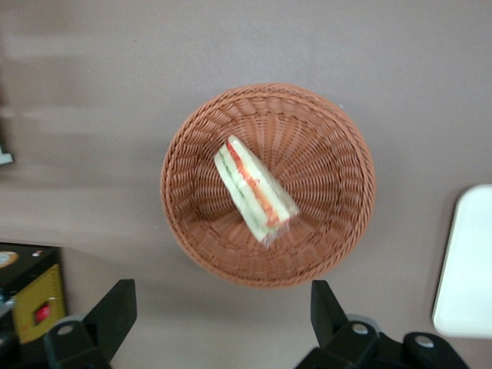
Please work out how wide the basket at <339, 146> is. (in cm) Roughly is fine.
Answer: 29cm
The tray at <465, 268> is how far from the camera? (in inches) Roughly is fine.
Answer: 19in
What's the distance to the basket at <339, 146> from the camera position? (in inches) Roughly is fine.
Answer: 16in
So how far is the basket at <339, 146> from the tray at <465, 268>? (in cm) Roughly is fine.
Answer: 30cm
